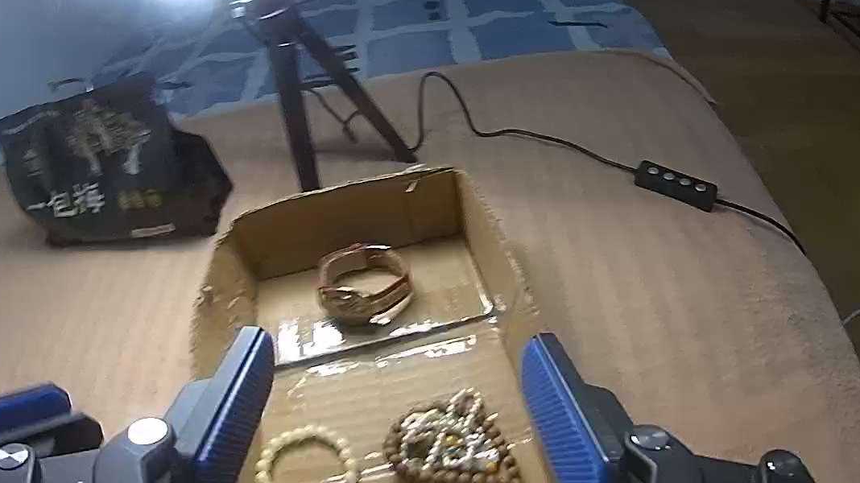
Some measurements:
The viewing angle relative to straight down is 44 degrees.
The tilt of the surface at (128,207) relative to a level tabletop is 72 degrees.
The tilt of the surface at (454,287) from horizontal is 0 degrees.
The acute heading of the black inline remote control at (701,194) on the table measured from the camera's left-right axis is 38 degrees.
